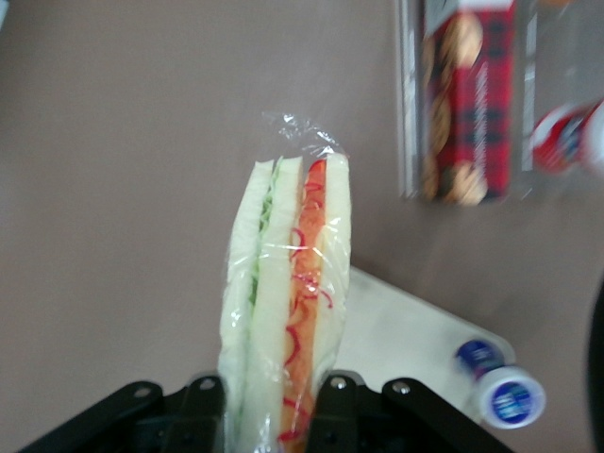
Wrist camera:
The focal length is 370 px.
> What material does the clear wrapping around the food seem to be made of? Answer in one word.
Plastic
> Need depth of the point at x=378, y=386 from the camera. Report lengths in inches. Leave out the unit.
16.9
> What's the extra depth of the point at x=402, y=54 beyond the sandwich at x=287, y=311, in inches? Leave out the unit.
9.6
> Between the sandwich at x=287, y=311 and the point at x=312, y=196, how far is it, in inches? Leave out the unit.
2.3
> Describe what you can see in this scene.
A black gripper is at the bottom of the view, with a sandwich in clear plastic wrap between its jaws. Behind it is a plain brownish-grey surface with a white flat object and a small blue and white bottle on it. At the upper right, a clear container holds a red plaid box with cookies pictured on it, and a red and white item is nearby.
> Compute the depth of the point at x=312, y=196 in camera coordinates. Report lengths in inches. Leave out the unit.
6.5
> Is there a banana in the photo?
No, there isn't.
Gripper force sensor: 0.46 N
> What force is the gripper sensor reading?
The gripper force sensor reads 0.46 N.
